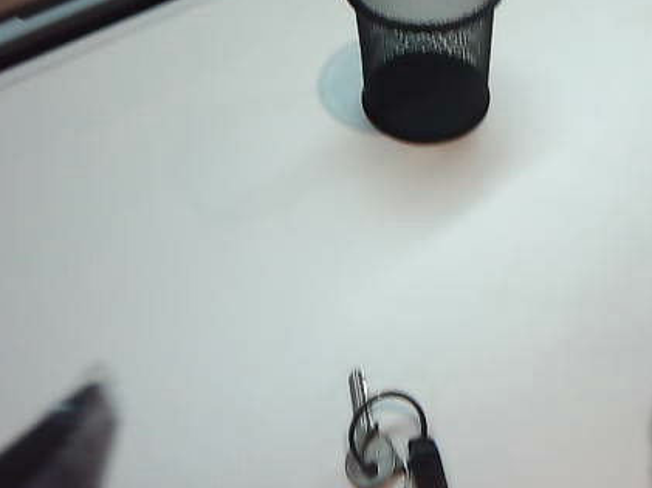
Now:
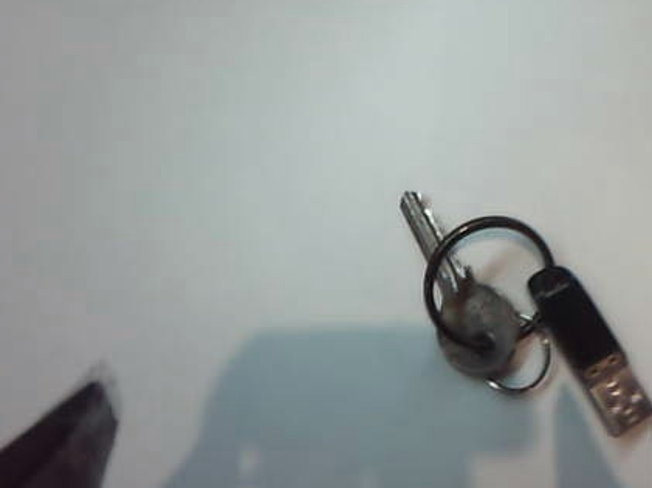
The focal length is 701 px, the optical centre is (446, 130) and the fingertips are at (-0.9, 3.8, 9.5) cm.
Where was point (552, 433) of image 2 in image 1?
out of view
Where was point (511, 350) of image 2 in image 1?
[386, 478]
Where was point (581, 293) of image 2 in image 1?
[437, 457]
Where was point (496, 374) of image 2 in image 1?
out of view
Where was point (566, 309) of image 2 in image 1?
[425, 463]
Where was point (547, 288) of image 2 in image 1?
[418, 449]
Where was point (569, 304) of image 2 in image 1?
[428, 461]
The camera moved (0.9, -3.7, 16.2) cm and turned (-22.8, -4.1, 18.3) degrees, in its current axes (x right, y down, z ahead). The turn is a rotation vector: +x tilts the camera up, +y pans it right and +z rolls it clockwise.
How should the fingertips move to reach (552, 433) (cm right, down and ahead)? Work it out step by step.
Match in image 1: out of view, so can't triangulate
Estimated depth ~ 17.7 cm
Right of the camera = (x - centre x) * depth / focal length = (552 - 446) * 17.7 / 701 = 2.7 cm
Down from the camera = (y - centre y) * depth / focal length = (433 - 130) * 17.7 / 701 = 7.7 cm
Offset = (right, down, depth) - fingertips = (2.7, 7.7, 17.7) - (-0.9, 3.8, 9.5) = (3.6, 3.9, 8.2) cm
Is that point where the fingertips would close? no
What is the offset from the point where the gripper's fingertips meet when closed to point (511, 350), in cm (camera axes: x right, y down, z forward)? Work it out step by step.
Match in image 1: (386, 478)
Lens distortion: small
With the camera's turn undone = (386, 478) rotated by (22.8, 4.1, -18.3) degrees = (499, 172)
Parallax in y = 172 - 350 = -178 px
Pixels from centre = 172 - 130 = 42 px
Depth = (focal length * move down - pixels from centre * move ahead) / parallax = (701 * (-3.7) - 42 * 16.2) / (-178) = (-2593.7 - 680.4) / (-178) = -3274.1 / (-178) = 18.4 cm
Right of the camera = (x - centre x) * depth / focal length = (511 - 446) * 18.4 / 701 = 1.7 cm
Down from the camera = (y - centre y) * depth / focal length = (350 - 130) * 18.4 / 701 = 5.8 cm
Offset = (right, down, depth) - fingertips = (1.7, 5.8, 18.4) - (-0.9, 3.8, 9.5) = (2.6, 2.0, 8.9) cm
Is that point where the fingertips would close? no
